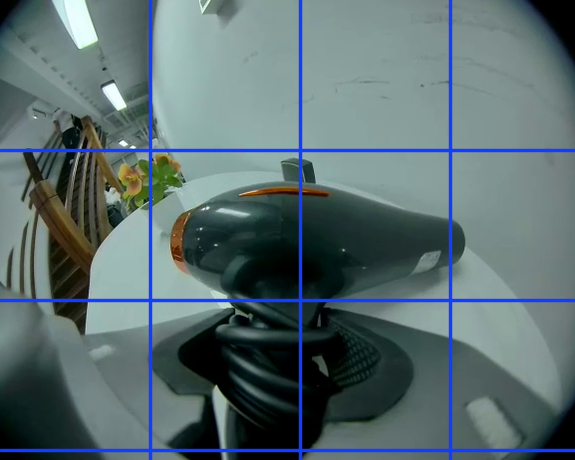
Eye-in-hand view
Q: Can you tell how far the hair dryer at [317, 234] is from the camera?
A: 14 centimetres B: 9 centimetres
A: B
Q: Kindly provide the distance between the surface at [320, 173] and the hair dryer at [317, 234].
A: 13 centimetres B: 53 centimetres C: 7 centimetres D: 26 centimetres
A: D
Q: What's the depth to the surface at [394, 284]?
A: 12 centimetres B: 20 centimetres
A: A
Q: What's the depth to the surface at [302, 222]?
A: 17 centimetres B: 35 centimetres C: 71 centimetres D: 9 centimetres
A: D
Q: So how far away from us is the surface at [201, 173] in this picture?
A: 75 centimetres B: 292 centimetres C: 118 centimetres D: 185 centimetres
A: C
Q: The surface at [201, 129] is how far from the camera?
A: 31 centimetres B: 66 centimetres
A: B
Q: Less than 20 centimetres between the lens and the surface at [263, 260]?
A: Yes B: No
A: A
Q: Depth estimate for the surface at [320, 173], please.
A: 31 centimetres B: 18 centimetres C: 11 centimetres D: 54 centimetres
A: A
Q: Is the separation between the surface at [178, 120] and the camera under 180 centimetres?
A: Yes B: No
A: A
